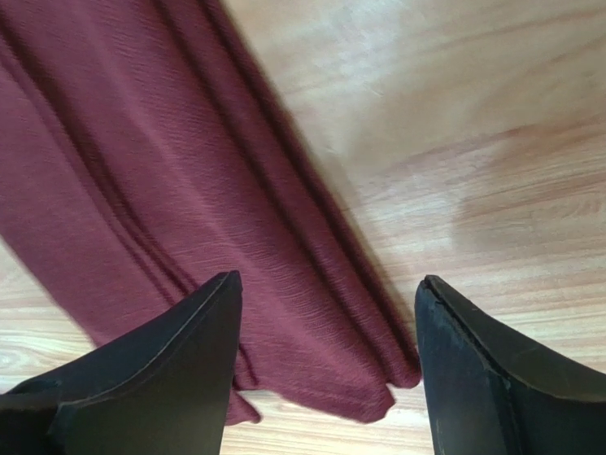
Give me the range from the camera to the napkin seen at <118, 153>.
Answer:
0.200 m
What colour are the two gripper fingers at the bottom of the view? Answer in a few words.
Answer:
They are black.
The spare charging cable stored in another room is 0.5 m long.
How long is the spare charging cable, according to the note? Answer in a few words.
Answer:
0.5 m long
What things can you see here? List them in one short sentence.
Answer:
I can see a folded dark red cloth, a light wood-grain surface and two black gripper fingers.
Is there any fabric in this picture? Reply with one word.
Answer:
Yes
